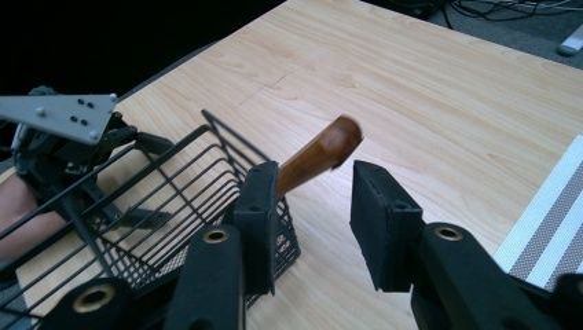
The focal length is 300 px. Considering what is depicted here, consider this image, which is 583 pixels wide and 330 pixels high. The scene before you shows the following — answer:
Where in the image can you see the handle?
[321, 151]

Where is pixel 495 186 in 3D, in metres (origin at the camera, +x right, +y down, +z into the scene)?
(0.194, 0.020, 0.281)

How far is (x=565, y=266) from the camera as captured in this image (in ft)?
0.765

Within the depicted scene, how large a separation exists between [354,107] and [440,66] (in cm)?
13.4

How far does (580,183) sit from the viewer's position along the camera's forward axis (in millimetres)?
271

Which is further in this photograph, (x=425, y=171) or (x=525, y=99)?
(x=525, y=99)

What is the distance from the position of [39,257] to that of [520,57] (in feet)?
1.975

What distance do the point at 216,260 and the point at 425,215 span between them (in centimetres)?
25.5

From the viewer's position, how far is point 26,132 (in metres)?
0.227

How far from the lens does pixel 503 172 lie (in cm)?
28.8

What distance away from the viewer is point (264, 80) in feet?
1.381

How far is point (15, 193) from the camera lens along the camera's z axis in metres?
0.242

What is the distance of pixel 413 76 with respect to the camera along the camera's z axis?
1.260ft

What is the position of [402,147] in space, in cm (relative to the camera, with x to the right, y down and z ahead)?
(12.0, -1.8, 32.2)

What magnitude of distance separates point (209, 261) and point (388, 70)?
1.297 feet

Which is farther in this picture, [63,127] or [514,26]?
[514,26]

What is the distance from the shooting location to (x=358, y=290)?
9.64 inches

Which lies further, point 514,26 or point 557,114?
point 514,26
